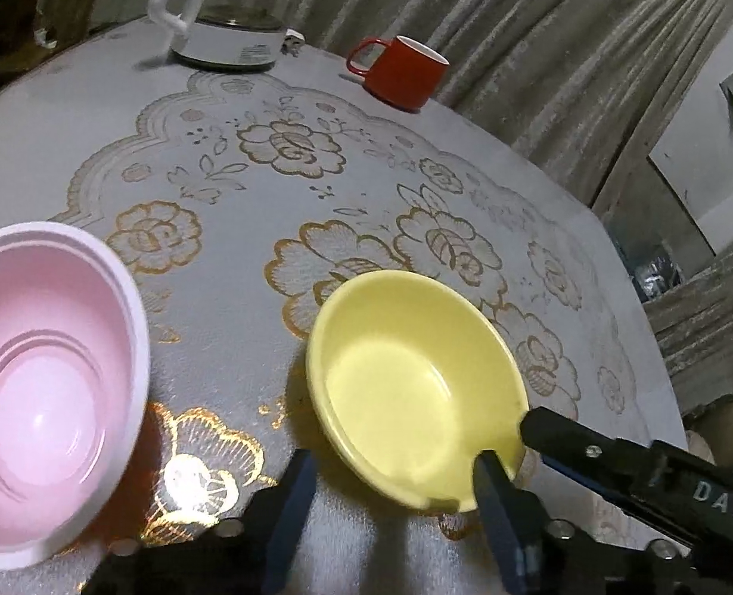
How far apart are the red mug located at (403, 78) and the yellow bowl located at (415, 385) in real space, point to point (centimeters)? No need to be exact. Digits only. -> 40
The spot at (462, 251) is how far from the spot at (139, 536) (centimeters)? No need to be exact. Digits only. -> 30
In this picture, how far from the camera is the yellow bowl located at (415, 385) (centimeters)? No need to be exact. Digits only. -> 20
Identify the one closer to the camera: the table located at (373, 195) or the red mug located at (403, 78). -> table
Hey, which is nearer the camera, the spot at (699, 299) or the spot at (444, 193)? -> spot at (444, 193)
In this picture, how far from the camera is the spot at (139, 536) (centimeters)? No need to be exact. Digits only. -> 10
